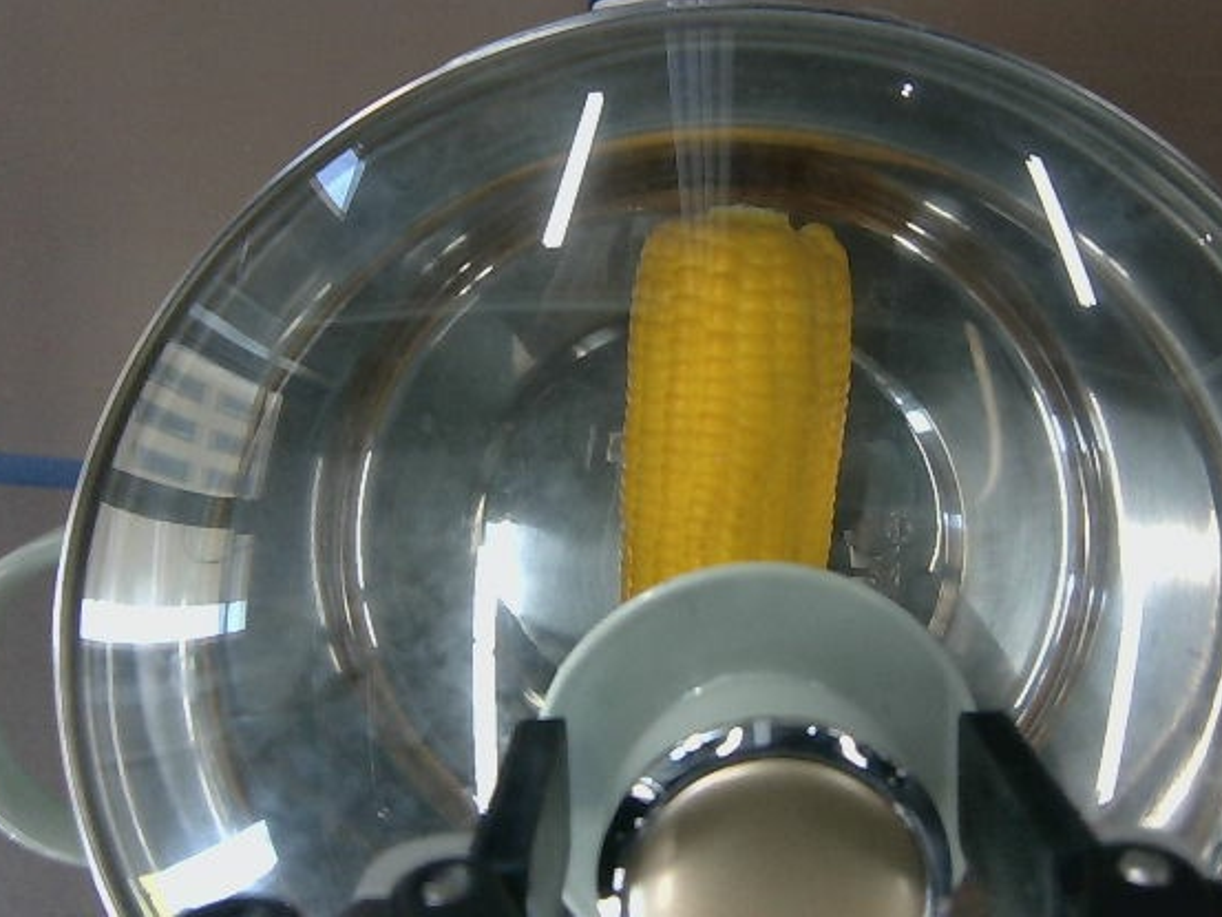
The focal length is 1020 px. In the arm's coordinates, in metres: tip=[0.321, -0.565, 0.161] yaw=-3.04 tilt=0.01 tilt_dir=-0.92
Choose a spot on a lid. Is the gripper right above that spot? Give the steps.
Lid: pixel (348, 535)
Going straight down, the gripper lands at: (761, 763)
Offset right in the picture ≈ -0.096 m
Offset up in the picture ≈ 0.017 m
Picture right, in the arm's axes = (cos(yaw), sin(yaw)) = (cos(-3.04), sin(-3.04)) = (-0.995, -0.101)
Picture up, in the arm's axes = (-sin(yaw), cos(yaw)) = (0.101, -0.995)
Move = offset right × picture right + offset up × picture up = -0.096 × (-0.995, -0.101) + 0.017 × (0.101, -0.995) = (0.097, -0.007) m
Goal = tip + move = (0.321, -0.565) + (0.097, -0.007) = (0.418, -0.572) m
Distance to move = √(0.097² + (-0.007)²) = 0.097 m
Lined up (within 0.02 m)? 0.097 ≥ 0.02, so no
